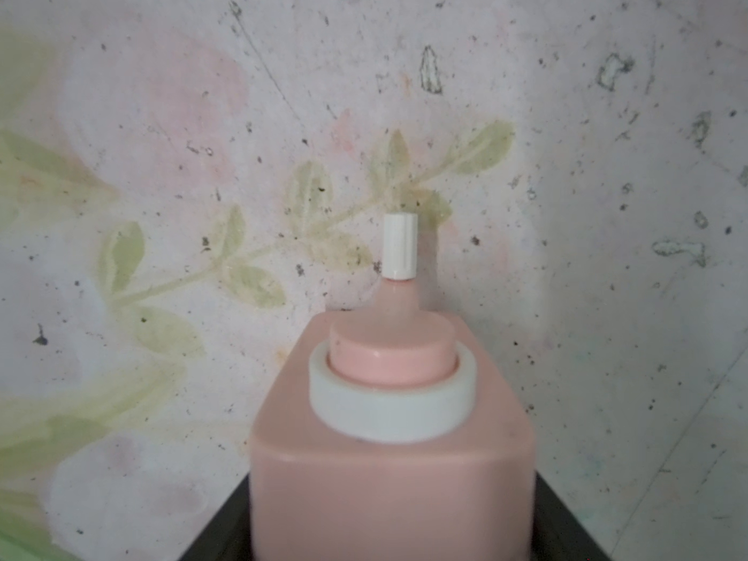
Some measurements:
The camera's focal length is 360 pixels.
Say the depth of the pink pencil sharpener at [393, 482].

2.4 inches

